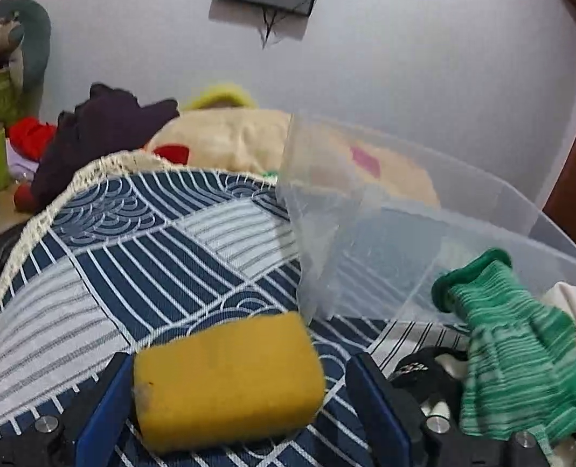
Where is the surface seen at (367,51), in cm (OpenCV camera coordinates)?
(39.2, -85.1, 135.4)

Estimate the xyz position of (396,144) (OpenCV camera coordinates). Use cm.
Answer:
(9.9, -8.2, 28.3)

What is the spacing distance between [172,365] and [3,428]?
0.248 feet

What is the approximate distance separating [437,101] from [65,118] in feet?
5.334

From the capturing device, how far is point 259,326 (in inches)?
4.57

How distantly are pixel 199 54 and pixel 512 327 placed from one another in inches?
59.36

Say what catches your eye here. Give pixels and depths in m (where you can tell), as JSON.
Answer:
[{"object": "clear bin", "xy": [430, 225]}, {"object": "blue patterned table", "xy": [188, 256], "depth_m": 0.188}]

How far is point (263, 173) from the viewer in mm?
606

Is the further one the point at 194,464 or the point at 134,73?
the point at 134,73

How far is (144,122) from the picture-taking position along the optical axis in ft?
2.047

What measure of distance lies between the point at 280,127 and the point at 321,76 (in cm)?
87.0

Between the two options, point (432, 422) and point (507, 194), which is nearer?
point (432, 422)

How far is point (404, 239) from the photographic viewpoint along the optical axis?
14.3 cm

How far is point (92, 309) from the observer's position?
13.4cm

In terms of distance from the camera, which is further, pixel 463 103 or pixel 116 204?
pixel 463 103

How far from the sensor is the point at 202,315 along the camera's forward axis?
153 mm

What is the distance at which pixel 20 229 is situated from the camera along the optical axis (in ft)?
1.429

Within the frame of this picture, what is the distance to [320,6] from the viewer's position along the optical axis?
1.218 meters
